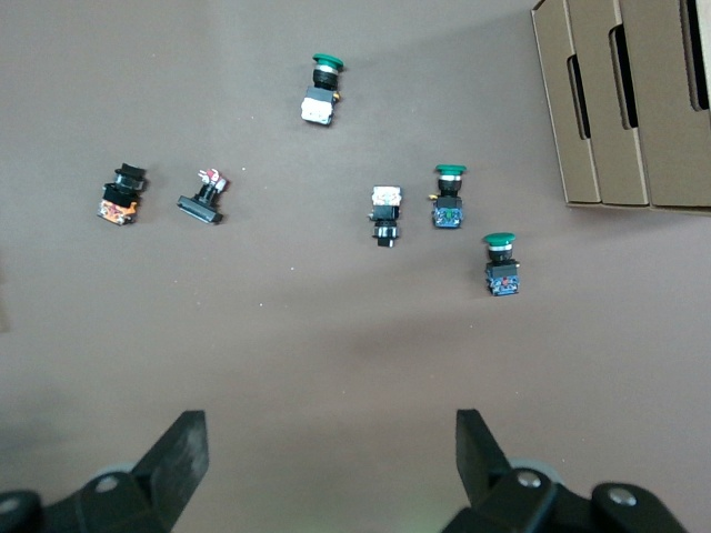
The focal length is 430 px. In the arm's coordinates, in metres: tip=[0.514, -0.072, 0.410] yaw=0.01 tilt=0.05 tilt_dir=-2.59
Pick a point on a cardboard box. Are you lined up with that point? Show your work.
Cardboard box: at (626, 72)
Spot straight below the gripper: (361, 267)
Error right in the picture ~ 0.241 m
Error up in the picture ~ 0.198 m
Picture right, in the arm's axes = (cos(yaw), sin(yaw)) = (cos(0.01), sin(0.01)) = (1.000, 0.010)
Picture up, in the arm's axes = (-sin(yaw), cos(yaw)) = (-0.010, 1.000)
Move = error right * picture right + error up * picture up = 0.241 * (1.000, 0.010) + 0.198 * (-0.010, 1.000) = (0.239, 0.200) m
New position = tip + move = (0.514, -0.072) + (0.239, 0.200) = (0.753, 0.128) m
Length of the move = sqrt(0.239**2 + 0.200**2) = 0.312 m
Lined up (within 0.02 m)? 0.312 >= 0.02, so no
